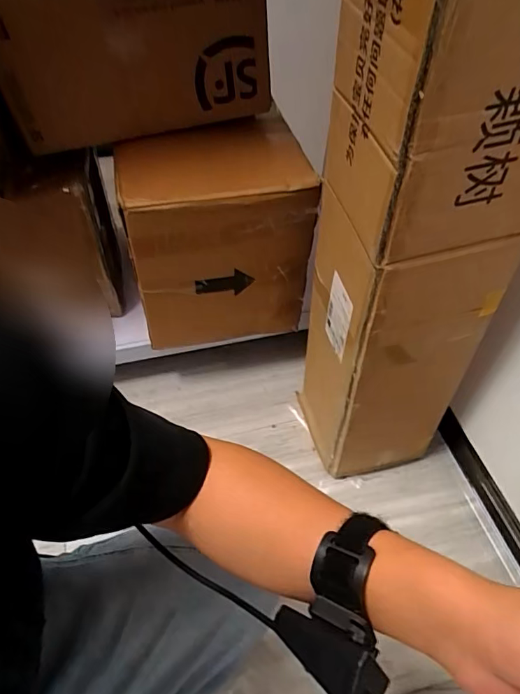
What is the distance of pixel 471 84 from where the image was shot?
359mm

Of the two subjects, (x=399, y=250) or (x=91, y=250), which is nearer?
(x=399, y=250)

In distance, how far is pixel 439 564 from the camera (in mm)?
250

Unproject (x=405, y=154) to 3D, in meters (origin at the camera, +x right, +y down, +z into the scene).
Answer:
(0.126, -0.166, 0.392)

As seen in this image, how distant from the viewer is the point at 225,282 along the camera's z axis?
79.6 cm

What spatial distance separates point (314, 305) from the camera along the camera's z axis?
865 mm

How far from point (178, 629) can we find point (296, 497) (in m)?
0.288

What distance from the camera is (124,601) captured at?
46.7 cm

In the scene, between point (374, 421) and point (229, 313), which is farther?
point (229, 313)

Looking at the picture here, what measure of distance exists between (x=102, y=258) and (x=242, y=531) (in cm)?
65.9

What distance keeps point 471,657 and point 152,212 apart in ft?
2.041

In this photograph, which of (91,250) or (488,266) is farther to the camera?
(91,250)

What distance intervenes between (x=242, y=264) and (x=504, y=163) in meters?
0.436

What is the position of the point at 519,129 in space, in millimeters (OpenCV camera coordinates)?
(232, -194, 406)

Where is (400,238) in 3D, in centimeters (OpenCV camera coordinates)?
(14.3, -11.0, 46.0)

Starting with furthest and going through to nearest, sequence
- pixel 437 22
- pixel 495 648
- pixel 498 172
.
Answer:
pixel 498 172
pixel 437 22
pixel 495 648

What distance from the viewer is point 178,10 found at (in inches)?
23.23

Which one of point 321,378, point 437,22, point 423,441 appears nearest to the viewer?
point 437,22

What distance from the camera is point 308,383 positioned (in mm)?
1015

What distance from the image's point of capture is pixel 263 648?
736 mm

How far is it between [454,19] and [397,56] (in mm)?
58

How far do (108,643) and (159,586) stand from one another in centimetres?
7.9

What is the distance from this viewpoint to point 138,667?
45.3cm
